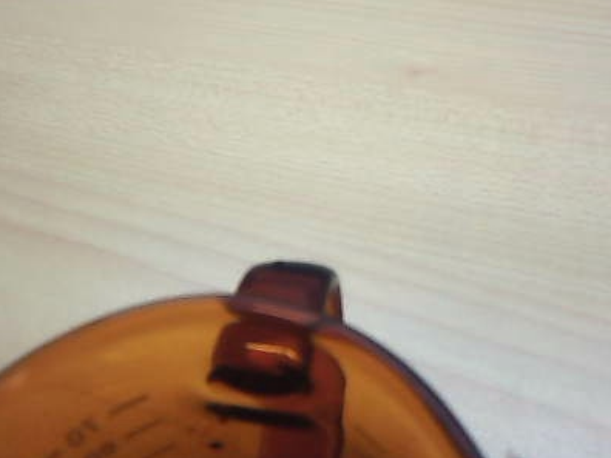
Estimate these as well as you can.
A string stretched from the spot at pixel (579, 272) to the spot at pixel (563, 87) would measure 6.5 centimetres.
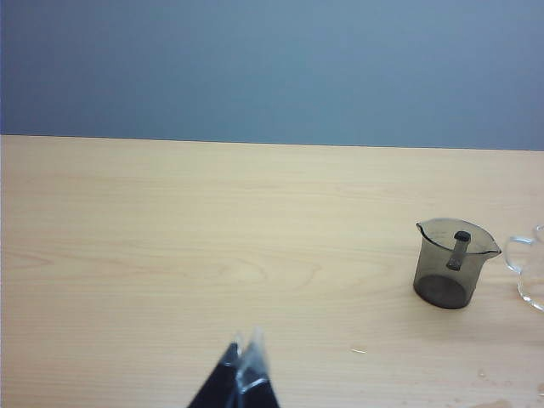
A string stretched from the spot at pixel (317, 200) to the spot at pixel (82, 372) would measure 33.4 centimetres.
